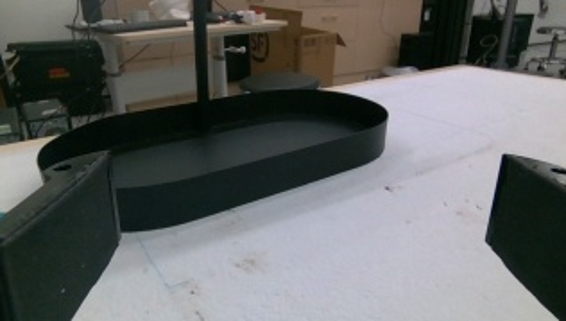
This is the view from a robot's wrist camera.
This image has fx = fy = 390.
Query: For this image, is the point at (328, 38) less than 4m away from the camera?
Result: yes
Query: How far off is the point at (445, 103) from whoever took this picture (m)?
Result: Estimated at 0.499m.
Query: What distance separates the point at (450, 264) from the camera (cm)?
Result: Looks like 21.2cm.
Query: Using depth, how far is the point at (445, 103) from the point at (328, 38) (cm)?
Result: It's about 198.1cm.
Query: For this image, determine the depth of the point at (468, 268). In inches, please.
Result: The camera is 8.2in from the point at (468, 268).
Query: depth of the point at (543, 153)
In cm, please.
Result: Roughly 35.0cm from the viewpoint.
